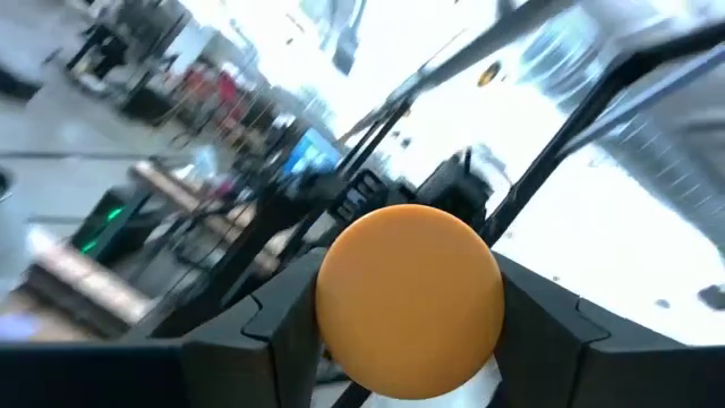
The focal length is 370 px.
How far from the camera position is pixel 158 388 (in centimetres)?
3.6

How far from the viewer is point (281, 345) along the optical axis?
6.6 cm

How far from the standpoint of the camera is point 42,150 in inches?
112.92

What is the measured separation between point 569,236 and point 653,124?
3.601 ft

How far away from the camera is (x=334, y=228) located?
12.76 inches

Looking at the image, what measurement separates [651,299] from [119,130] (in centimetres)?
583.6

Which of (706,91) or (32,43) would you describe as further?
(32,43)

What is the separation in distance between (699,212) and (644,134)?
0.720 metres

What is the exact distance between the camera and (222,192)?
75.88 inches

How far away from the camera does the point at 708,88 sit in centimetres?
232.6

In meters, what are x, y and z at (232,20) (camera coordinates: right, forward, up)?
(-1.595, 4.406, 2.257)

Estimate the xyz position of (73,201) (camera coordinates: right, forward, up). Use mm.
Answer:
(-2059, 2563, 45)

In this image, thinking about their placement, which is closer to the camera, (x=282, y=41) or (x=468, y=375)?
(x=468, y=375)

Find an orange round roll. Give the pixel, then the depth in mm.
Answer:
(409, 297), 83 mm

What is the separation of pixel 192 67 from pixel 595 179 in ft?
14.872

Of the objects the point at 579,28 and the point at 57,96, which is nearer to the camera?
the point at 579,28

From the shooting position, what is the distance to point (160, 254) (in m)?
2.731

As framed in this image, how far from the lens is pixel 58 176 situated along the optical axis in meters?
2.709
